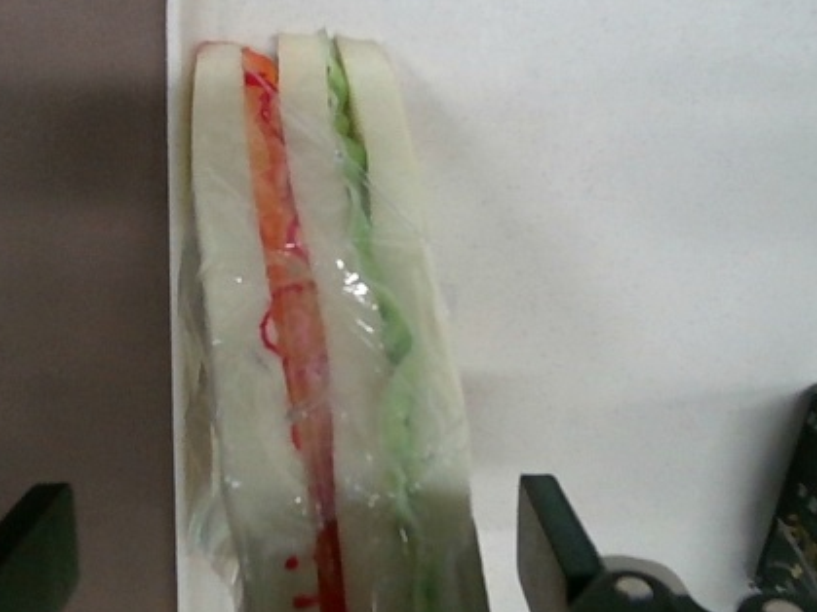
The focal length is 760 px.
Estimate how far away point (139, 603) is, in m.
0.24
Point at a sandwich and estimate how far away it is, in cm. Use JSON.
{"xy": [332, 386], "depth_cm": 13.6}
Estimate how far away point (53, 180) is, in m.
0.21
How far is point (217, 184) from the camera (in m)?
0.15
